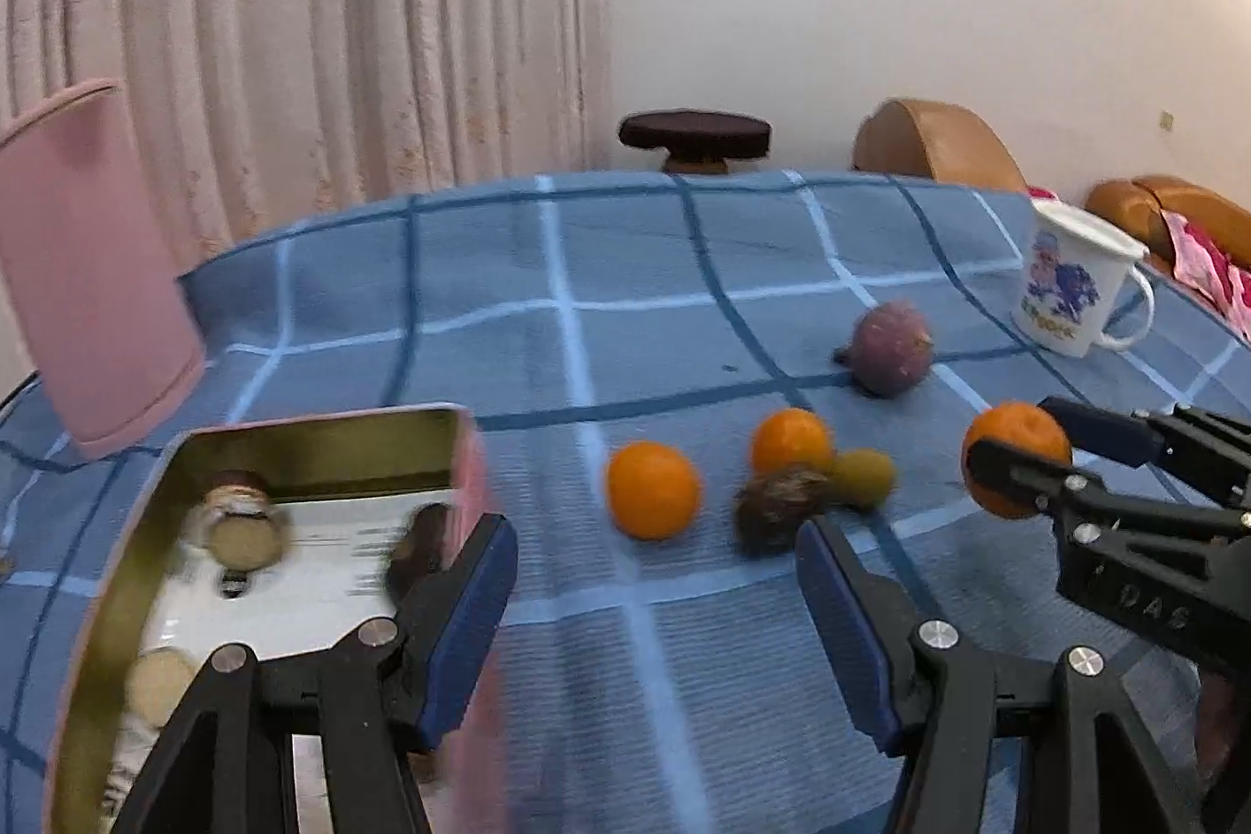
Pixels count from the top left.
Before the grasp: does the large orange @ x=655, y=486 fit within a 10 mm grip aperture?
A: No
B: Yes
A
